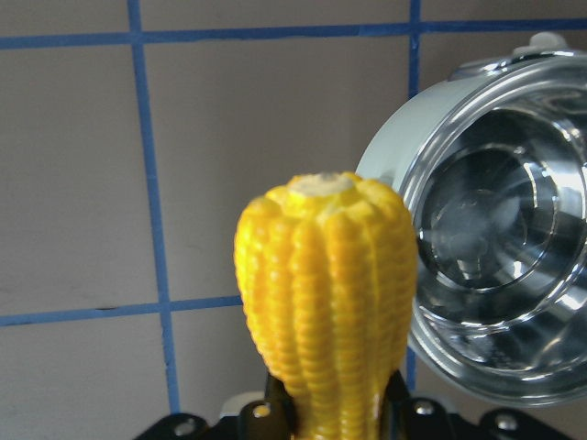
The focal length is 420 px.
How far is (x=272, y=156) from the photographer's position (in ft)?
1.270

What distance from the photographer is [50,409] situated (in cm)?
40.8

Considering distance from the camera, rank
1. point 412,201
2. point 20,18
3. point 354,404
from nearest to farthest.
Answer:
point 354,404 < point 412,201 < point 20,18

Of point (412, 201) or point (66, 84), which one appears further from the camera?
point (66, 84)

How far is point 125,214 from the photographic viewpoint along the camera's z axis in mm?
383

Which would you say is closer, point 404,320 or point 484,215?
point 404,320

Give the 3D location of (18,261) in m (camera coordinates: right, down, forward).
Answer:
(-0.251, 0.038, 0.382)

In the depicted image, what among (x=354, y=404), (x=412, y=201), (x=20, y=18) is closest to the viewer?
(x=354, y=404)

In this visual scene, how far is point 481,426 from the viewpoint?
0.109 m

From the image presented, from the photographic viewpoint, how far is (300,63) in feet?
1.231

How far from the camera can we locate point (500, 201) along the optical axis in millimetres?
384

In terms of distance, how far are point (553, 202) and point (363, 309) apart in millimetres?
340

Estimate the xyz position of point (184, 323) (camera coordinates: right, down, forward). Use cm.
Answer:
(-10.8, 10.0, 40.6)

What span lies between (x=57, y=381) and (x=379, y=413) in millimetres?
384

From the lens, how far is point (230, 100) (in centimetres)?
37.5

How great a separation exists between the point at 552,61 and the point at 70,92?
1.202 ft

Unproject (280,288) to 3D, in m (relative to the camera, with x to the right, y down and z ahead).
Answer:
(-0.005, 0.019, 0.114)

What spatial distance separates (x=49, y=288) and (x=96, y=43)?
8.73 inches

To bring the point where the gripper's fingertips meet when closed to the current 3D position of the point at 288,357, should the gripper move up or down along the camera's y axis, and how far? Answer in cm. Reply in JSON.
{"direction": "up", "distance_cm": 1.8}

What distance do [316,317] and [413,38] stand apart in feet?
1.115

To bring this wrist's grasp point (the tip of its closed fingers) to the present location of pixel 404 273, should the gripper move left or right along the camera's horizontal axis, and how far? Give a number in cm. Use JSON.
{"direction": "right", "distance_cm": 1.9}

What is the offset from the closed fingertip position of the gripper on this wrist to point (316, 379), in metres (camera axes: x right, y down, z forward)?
(-0.006, -0.011, -0.035)

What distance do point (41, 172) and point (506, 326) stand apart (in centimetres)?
42.5

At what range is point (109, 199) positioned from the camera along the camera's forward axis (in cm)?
38.0

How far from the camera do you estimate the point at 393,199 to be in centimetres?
12.2

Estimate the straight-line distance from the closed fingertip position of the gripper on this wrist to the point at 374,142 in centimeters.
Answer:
23.0

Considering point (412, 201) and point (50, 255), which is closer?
point (412, 201)
